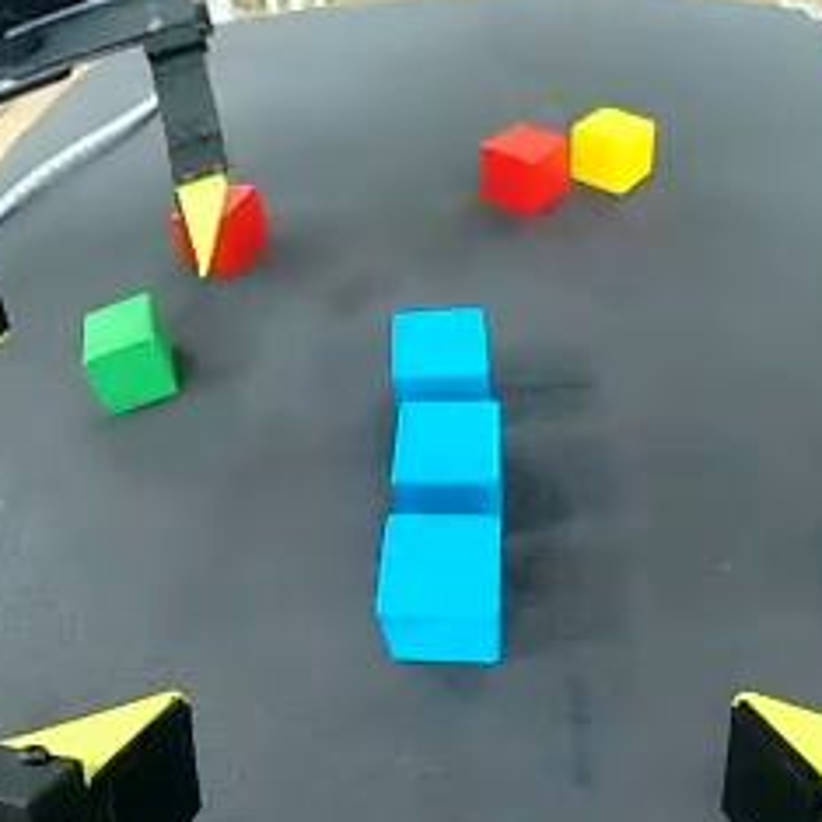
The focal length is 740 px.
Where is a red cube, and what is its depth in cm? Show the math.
Location: (522, 166)
Opposite edges: (480, 171), (568, 171)
Size in the image = 568 - 480 = 88 px
Actual size ≈ 4.1 cm
Depth = focal length · actual size / size in the image = 740 · 4.1 / 88 = 34.5 cm
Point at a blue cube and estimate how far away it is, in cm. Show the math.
Location: (438, 557)
Opposite edges: (440, 515), (440, 662)
Size in the image = 662 - 515 = 147 px
Actual size ≈ 3.9 cm
Depth = focal length · actual size / size in the image = 740 · 3.9 / 147 = 19.6 cm
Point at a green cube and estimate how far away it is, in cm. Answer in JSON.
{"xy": [127, 348], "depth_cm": 24.5}
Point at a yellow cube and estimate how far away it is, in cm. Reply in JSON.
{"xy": [617, 141], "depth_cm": 32.6}
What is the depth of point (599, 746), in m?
0.18
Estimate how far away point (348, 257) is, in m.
0.32
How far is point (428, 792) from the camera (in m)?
0.17
